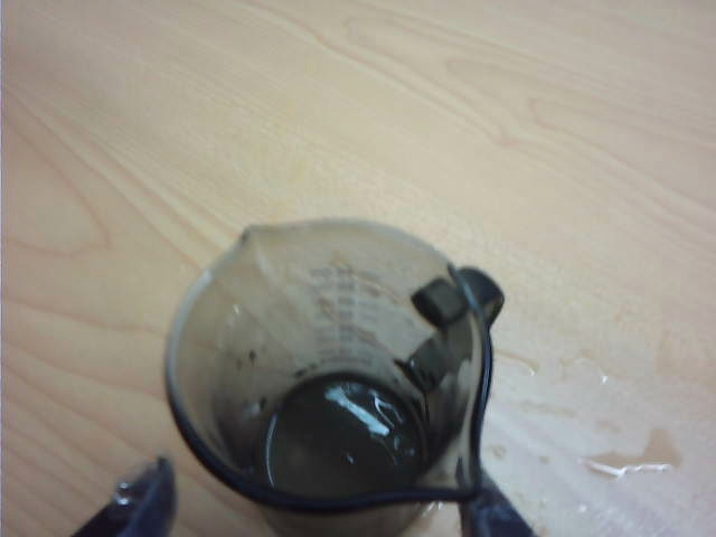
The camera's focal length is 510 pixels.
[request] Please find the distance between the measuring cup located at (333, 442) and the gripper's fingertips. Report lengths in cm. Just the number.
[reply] 4.8
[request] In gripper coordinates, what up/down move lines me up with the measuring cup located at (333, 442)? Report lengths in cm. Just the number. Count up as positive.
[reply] -3.5
